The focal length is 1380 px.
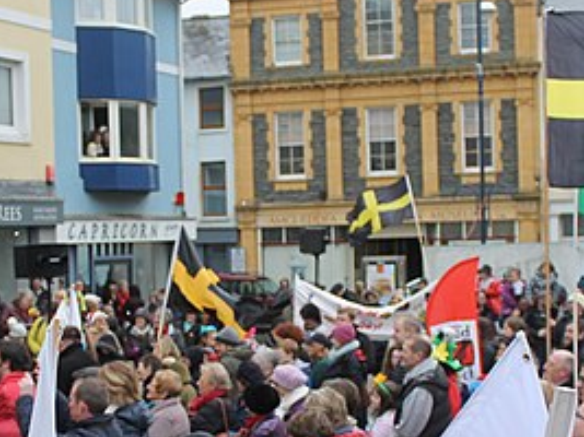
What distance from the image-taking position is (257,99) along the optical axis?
168 feet

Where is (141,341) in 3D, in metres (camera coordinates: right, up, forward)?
(-1.80, -1.47, 16.39)

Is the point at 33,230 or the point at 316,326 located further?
the point at 33,230

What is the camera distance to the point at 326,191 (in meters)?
50.2

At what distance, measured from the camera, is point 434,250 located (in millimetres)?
34985

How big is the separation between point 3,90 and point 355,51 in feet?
87.6

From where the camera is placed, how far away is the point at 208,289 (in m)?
16.0

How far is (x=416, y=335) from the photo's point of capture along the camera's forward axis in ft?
30.8

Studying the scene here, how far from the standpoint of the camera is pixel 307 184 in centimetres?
5048

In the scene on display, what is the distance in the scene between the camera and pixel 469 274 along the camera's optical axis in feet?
36.6

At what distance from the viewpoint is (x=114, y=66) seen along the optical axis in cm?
2974

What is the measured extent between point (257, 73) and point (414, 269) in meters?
9.34

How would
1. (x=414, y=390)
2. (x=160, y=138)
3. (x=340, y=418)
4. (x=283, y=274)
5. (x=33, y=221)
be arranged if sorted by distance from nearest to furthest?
(x=340, y=418) < (x=414, y=390) < (x=33, y=221) < (x=160, y=138) < (x=283, y=274)

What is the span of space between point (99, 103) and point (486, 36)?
22.7 m

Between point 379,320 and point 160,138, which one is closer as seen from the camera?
point 379,320

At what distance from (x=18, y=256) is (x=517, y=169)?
2655 centimetres

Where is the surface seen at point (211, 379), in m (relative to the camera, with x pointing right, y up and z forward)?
(-0.52, -1.04, 8.89)

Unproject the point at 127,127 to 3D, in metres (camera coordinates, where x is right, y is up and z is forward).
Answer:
(-3.61, 1.99, 30.47)

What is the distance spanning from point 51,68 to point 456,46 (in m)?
25.1

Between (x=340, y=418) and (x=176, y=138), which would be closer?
(x=340, y=418)

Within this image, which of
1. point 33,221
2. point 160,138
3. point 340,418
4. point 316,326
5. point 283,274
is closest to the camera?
point 340,418

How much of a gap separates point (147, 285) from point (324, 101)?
20.4 meters

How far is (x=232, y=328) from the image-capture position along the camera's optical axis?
1436cm
